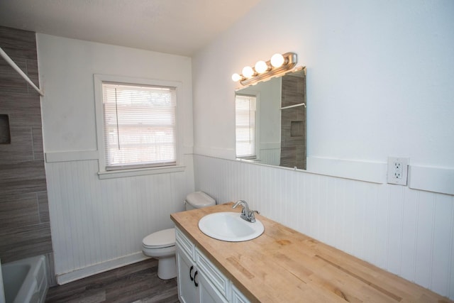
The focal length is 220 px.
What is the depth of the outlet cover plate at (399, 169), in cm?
95.8
